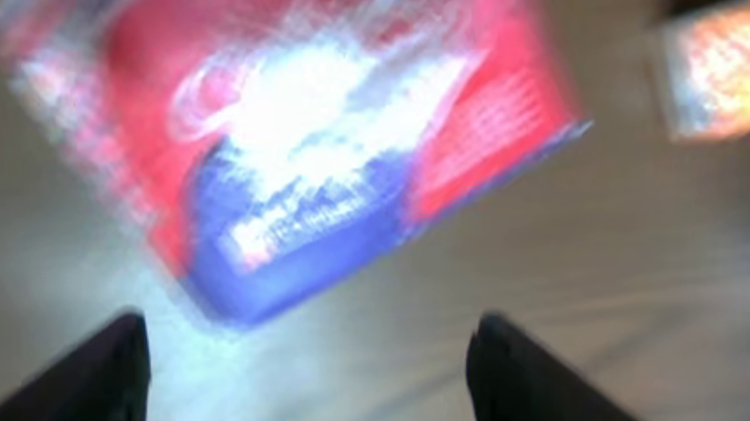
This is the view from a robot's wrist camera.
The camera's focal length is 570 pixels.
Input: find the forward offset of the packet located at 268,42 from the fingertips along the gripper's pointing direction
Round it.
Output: 0.06 metres
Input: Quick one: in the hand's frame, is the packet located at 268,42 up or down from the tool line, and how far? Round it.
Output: up: 0.03 metres
